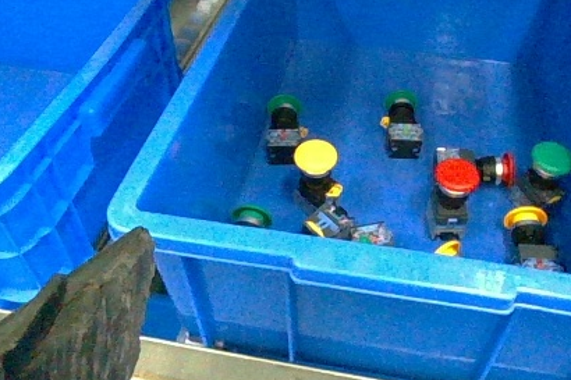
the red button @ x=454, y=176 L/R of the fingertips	Right
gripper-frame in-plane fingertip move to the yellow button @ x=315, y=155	2.2 cm left; 21.7 cm down
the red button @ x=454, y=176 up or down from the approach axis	Down
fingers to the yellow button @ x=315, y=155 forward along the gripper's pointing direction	37.6 cm
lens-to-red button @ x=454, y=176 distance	51.9 cm
